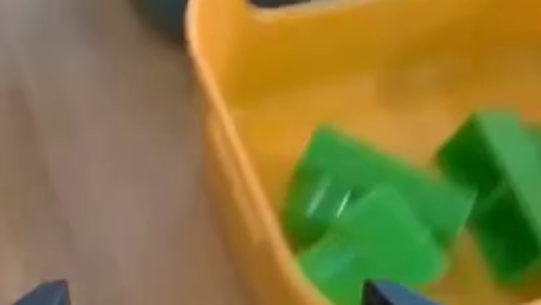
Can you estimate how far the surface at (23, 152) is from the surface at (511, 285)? I get 20.8 centimetres.
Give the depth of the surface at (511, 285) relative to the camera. 27.4 centimetres.
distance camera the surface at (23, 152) It's about 26.9 centimetres away.
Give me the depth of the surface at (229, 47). Roughly 25.6 centimetres.
